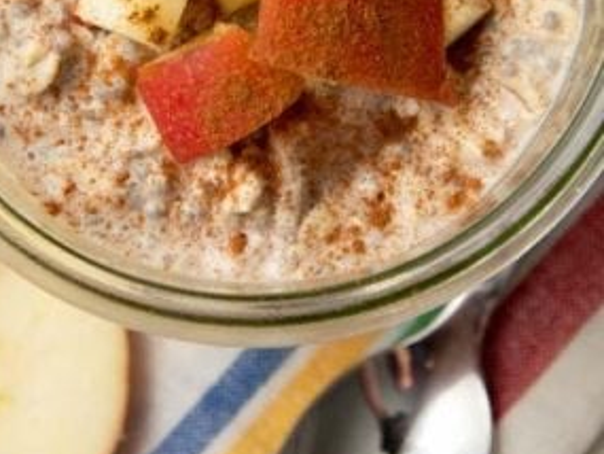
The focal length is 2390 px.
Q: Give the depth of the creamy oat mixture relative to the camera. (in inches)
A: 13.5 inches
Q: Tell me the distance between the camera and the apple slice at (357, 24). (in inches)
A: 12.8 inches
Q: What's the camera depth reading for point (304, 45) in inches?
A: 12.7 inches
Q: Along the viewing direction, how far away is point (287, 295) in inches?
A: 13.5 inches
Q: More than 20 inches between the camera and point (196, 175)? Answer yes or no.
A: no
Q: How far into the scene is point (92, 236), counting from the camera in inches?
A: 13.8 inches
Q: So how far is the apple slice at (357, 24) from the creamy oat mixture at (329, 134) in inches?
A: 0.9 inches
